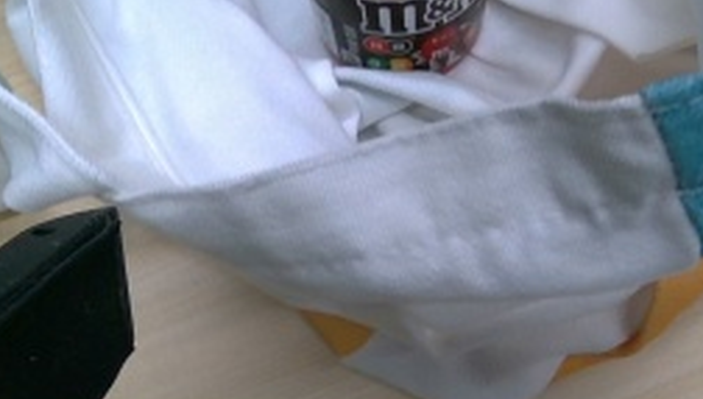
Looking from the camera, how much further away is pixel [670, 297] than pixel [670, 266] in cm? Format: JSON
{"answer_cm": 4.0}

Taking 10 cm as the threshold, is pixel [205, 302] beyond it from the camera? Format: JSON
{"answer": true}

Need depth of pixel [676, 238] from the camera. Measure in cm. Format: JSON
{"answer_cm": 11.0}

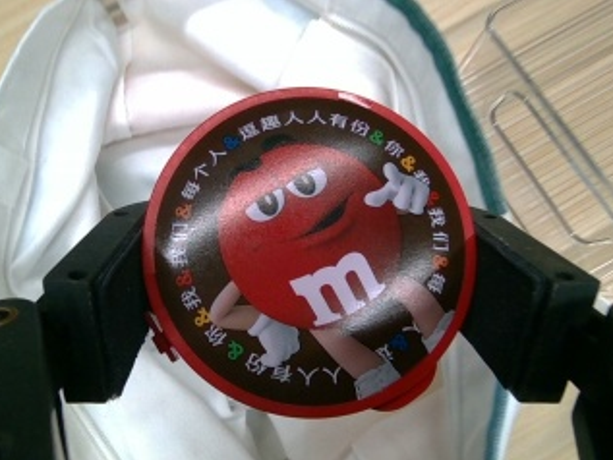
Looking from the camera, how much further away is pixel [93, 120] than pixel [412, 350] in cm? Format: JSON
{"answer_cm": 14.5}

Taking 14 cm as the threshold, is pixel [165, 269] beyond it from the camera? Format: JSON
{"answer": false}

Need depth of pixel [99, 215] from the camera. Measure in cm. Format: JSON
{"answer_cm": 22.0}

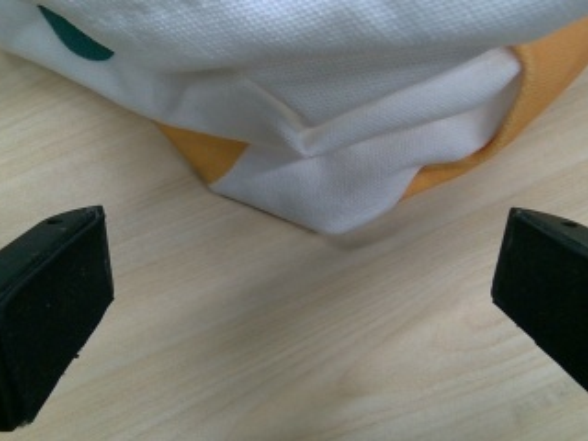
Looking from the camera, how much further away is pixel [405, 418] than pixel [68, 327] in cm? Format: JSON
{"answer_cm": 6.5}

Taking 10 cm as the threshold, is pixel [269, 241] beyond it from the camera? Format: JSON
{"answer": true}

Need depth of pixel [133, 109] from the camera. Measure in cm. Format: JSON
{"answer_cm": 12.7}

